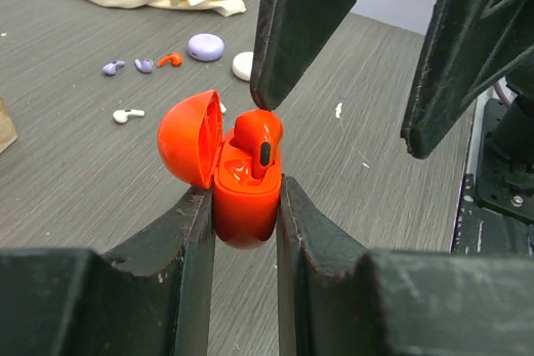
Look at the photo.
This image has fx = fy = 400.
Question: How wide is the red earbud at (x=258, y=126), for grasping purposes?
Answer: About 1.4cm.

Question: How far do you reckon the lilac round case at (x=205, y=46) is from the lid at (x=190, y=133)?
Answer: About 43.0cm.

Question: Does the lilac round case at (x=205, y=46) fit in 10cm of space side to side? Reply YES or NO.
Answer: YES.

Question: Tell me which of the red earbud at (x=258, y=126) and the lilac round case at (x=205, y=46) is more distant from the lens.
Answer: The lilac round case.

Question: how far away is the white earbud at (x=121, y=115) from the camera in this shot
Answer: About 42.9cm.

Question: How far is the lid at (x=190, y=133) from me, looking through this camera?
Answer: About 11.5cm.

